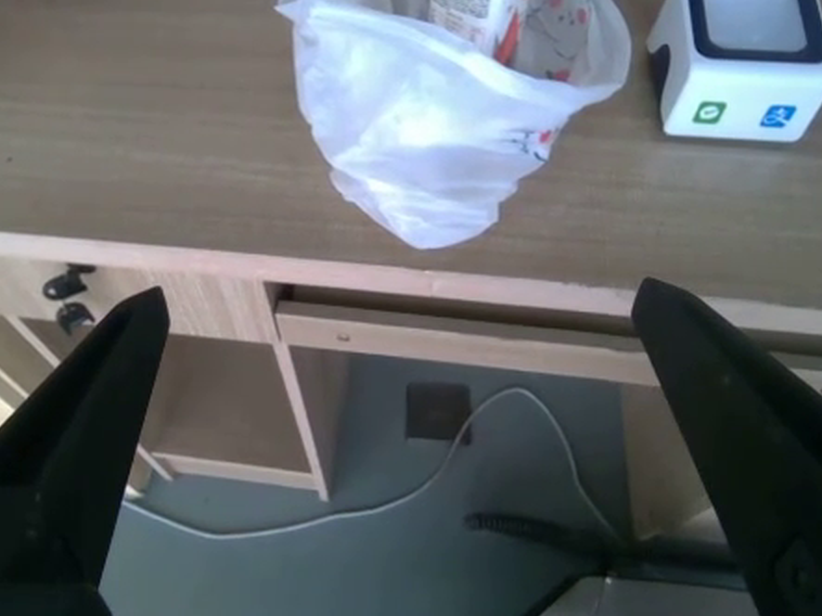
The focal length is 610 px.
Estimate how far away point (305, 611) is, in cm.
97.0
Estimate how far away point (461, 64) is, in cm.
33.0
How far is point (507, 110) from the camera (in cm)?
35.0
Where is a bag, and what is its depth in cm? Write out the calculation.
Pixel: (438, 123)
Edge pixels: (453, 34), (453, 243)
Span in the image = 243 - 34 = 209 px
True span ~ 11.9 cm
Distance from the camera = focal length * true span / span in the image = 610 * 11.9 / 209 = 34.7 cm
